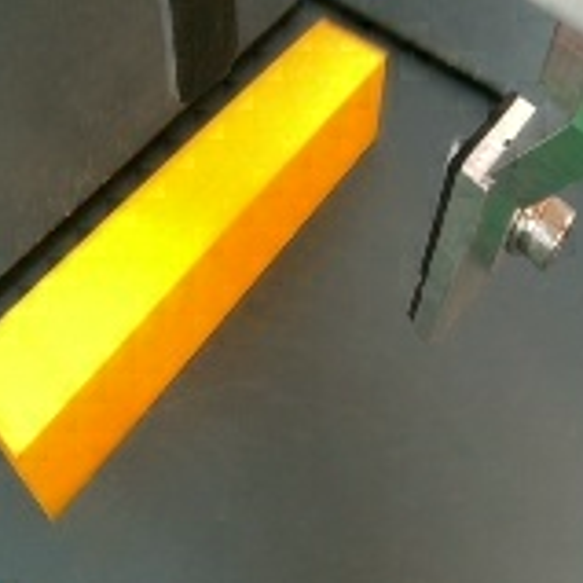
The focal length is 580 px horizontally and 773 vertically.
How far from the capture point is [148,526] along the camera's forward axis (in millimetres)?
194

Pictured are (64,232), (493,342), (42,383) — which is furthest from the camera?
(64,232)

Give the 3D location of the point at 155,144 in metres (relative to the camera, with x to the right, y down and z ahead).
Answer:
(-0.068, -0.055, 0.286)

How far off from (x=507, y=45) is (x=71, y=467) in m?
0.261

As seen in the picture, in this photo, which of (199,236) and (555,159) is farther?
(199,236)

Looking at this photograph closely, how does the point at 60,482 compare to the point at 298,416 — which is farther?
the point at 298,416

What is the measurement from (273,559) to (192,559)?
27 mm

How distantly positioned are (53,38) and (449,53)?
0.669ft

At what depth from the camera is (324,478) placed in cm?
20.5

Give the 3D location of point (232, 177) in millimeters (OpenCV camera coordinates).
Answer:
(-23, -33, 223)

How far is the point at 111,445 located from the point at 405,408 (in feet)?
0.358

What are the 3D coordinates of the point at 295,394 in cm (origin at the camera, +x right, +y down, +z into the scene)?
(0.1, 2.9, 22.1)

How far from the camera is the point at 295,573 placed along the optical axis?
18.9 cm

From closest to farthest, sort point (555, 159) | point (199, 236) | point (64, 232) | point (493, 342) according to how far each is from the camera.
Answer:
point (555, 159)
point (199, 236)
point (493, 342)
point (64, 232)

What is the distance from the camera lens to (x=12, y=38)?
222mm

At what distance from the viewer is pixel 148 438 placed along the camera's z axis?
0.210 m

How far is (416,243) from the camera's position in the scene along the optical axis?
259mm

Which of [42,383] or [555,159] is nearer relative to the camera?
[555,159]

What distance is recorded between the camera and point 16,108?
232 mm

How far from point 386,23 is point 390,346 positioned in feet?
0.545

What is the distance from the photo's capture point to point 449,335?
23.6cm

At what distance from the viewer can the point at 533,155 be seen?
103mm

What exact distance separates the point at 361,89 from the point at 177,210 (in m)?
0.097
